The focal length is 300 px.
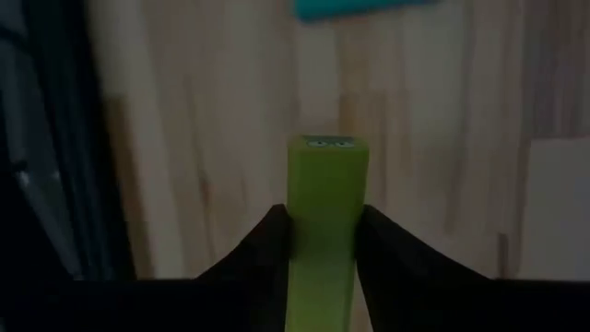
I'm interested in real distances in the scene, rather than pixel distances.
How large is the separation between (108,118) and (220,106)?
0.082 meters

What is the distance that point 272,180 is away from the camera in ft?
0.595

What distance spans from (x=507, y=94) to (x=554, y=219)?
0.070 meters

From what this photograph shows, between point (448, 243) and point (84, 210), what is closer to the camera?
point (448, 243)

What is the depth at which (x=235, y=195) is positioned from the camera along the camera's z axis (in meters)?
0.189

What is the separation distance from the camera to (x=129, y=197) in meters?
0.206

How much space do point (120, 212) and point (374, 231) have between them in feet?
0.627

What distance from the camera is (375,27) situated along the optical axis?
0.154 meters

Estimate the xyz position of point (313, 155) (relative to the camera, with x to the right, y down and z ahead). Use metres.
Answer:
(0.005, -0.004, 0.087)

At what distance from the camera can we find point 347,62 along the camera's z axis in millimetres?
160

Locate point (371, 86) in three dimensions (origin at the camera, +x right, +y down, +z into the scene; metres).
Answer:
(0.040, -0.044, 0.159)

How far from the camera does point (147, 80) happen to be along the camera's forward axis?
186mm

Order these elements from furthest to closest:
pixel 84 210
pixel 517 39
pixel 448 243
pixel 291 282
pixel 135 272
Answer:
pixel 135 272, pixel 84 210, pixel 448 243, pixel 517 39, pixel 291 282

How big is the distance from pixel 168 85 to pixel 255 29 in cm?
6.5

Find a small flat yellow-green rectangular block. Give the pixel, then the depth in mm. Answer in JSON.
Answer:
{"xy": [326, 217], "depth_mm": 92}

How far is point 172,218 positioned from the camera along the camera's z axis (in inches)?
7.94

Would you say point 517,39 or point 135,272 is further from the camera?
point 135,272

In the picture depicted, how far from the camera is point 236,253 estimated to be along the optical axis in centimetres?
7.0
